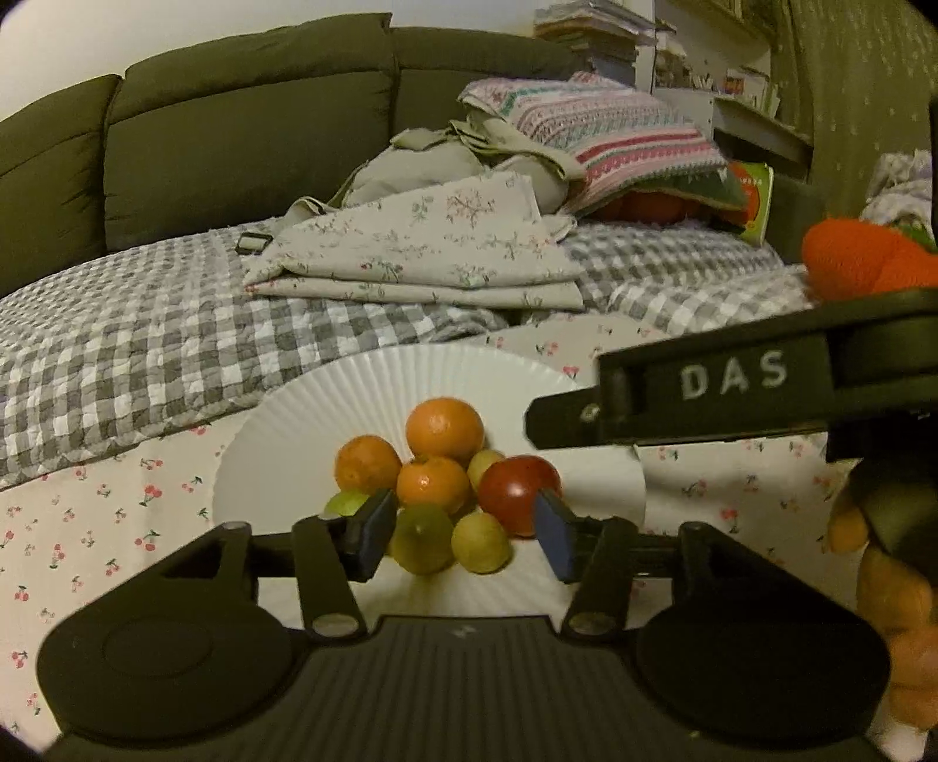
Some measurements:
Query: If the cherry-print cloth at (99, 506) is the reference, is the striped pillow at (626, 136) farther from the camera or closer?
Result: farther
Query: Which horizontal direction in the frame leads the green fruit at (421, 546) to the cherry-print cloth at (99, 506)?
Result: left
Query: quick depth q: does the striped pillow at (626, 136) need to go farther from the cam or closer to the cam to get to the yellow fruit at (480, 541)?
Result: closer
